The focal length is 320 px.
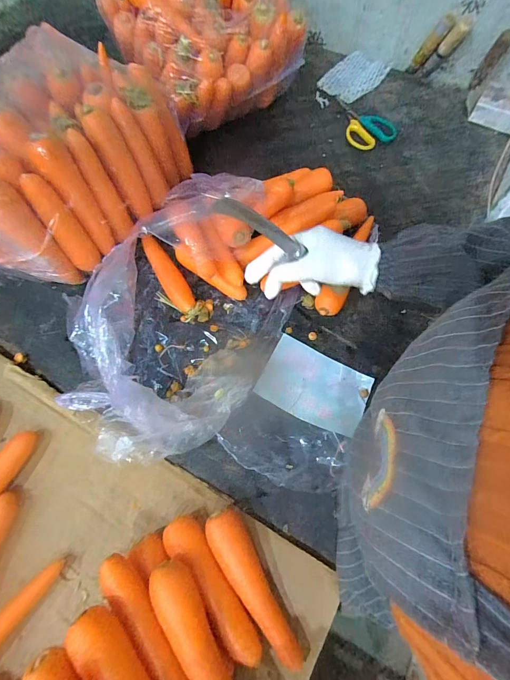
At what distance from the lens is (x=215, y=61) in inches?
18.51

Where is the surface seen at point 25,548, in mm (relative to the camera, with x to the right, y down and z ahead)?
(-273, 247, 383)

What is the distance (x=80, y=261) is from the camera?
455 mm

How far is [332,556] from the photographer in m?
0.370

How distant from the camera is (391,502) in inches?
7.09

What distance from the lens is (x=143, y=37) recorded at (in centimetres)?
48.5

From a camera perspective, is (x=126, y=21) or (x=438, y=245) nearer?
(x=438, y=245)

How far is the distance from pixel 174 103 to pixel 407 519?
0.579 meters

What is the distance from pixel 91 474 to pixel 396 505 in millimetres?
380

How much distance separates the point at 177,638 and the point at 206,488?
0.139 m

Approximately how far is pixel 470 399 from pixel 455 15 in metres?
0.710

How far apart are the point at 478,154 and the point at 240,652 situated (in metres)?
0.793

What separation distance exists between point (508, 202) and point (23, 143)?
65.8 centimetres

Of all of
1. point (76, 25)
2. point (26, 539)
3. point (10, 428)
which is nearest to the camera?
point (26, 539)

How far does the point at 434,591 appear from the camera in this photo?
148 mm

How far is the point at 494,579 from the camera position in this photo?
0.133 m

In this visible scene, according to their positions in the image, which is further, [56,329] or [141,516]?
[56,329]

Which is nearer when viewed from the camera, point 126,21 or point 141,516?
point 141,516

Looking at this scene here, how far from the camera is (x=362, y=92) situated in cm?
61.2

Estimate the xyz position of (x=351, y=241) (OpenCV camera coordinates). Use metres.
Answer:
(0.108, -0.110, 0.356)

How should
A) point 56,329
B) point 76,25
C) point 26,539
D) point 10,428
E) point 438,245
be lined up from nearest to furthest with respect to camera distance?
1. point 438,245
2. point 26,539
3. point 10,428
4. point 56,329
5. point 76,25

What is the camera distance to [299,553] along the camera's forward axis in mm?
372

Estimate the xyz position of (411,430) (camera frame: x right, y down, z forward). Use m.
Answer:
(0.093, 0.054, 0.191)
